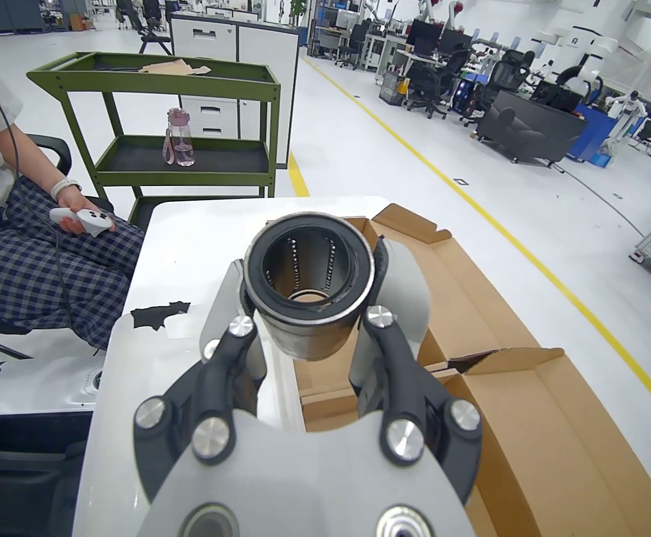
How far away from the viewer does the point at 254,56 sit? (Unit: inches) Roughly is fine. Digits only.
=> 62
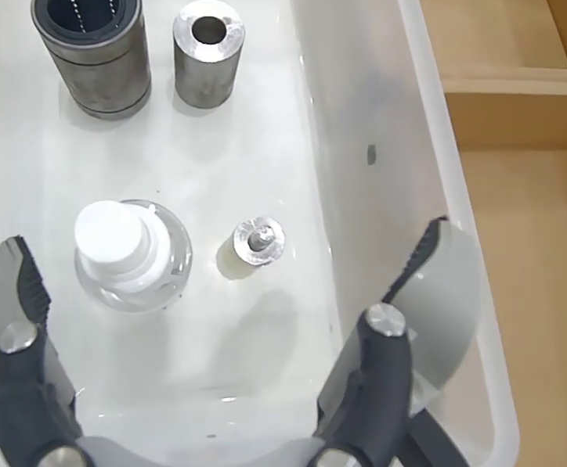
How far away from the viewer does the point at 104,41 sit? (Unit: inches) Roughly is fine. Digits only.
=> 6
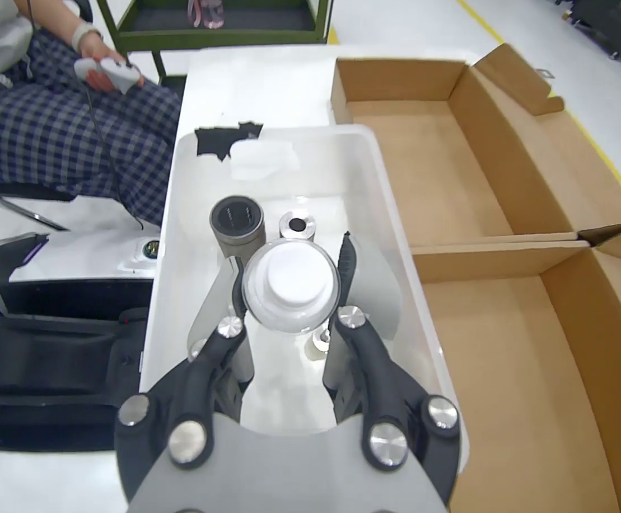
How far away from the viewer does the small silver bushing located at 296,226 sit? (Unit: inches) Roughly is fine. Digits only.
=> 11
